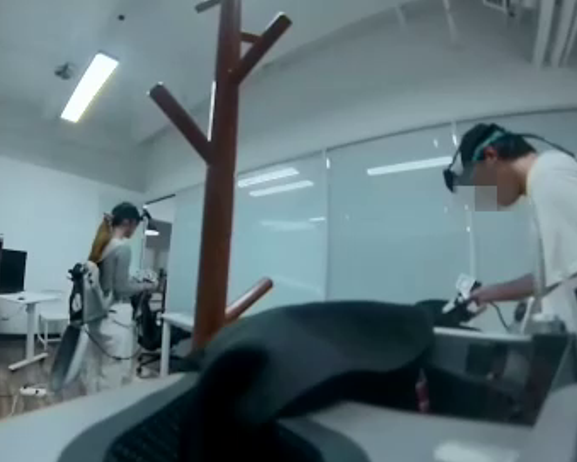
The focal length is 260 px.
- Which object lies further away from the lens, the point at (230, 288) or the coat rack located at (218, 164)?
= point at (230, 288)
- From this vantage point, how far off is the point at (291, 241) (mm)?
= 2603
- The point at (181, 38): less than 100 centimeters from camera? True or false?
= false
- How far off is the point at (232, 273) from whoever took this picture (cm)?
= 286.7
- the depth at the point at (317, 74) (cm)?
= 281.4
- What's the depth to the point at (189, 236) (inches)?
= 131.7
